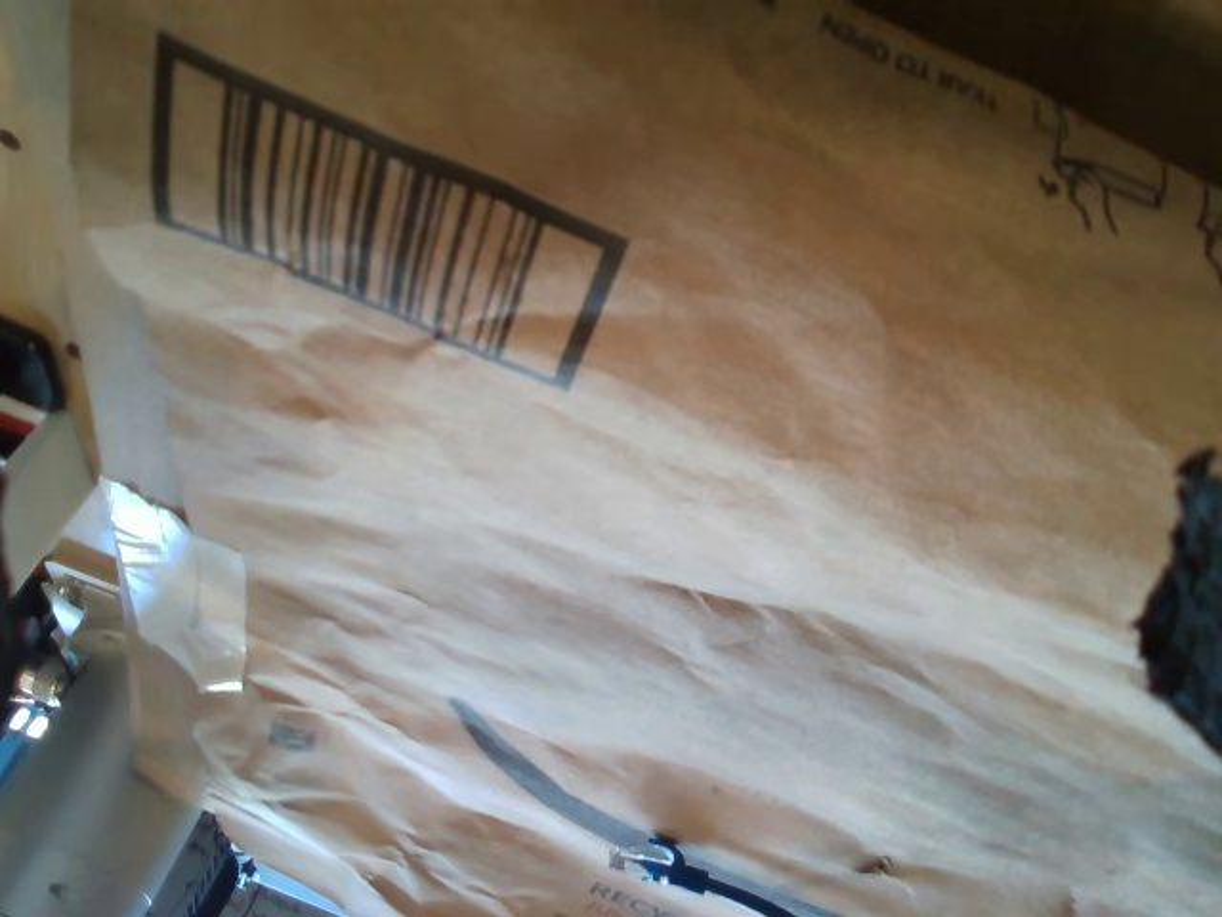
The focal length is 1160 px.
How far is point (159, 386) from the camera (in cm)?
25.6
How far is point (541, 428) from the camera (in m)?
0.218
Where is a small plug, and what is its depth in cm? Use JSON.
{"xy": [659, 862], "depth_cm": 44.2}
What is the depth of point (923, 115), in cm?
15.2
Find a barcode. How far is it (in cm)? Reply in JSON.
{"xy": [384, 213], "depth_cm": 17.2}
